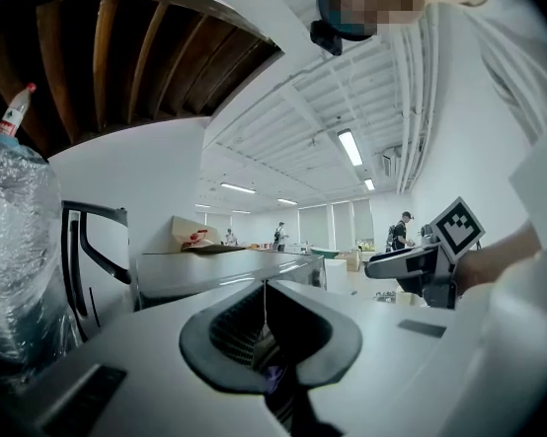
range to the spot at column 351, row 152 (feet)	7.1
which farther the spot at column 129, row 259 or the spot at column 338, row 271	spot at column 338, row 271
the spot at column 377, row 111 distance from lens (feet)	5.4
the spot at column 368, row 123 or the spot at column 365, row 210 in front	spot at column 368, row 123
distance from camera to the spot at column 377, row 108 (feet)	5.1
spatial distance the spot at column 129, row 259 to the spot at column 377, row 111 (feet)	11.3
